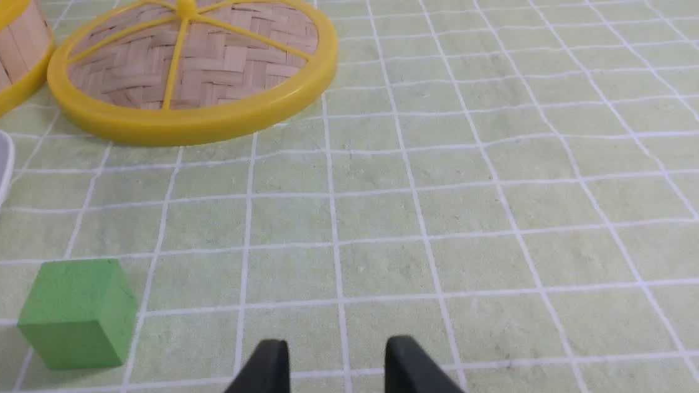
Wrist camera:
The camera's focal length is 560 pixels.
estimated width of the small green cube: 0.052 meters
